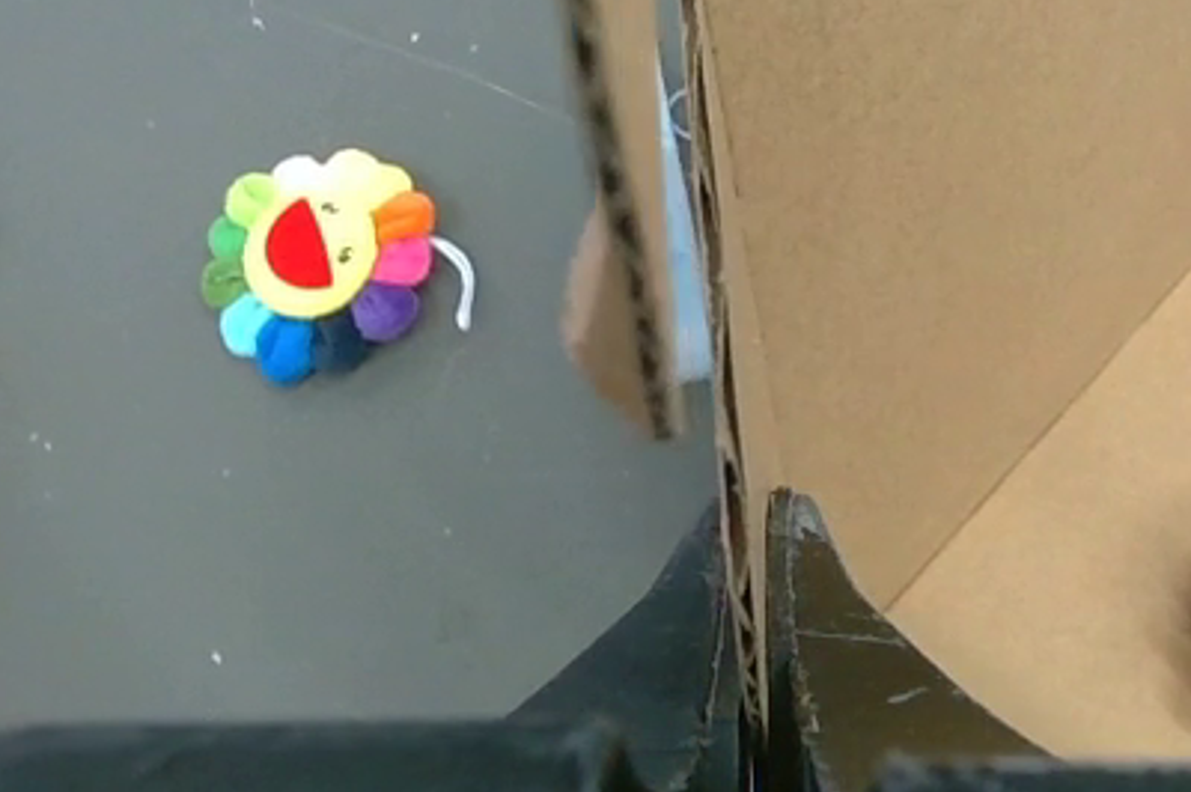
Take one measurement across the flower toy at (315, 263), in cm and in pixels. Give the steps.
Physical span: about 7.1 cm
Opposite edges: (205, 301), (434, 224)
Span in pixels = sqrt((434 - 205)^2 + (301 - 224)^2) = 242 px
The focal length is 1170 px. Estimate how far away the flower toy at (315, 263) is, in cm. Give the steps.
Distance = focal length * physical span / span in pixels = 1170 * 7.1 / 242 = 34.3 cm
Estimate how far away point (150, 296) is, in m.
0.35
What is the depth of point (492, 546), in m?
0.32
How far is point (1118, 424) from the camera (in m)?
0.33
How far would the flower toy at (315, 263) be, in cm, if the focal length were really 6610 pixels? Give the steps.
Distance = focal length * physical span / span in pixels = 6610 * 7.1 / 242 = 193.9 cm
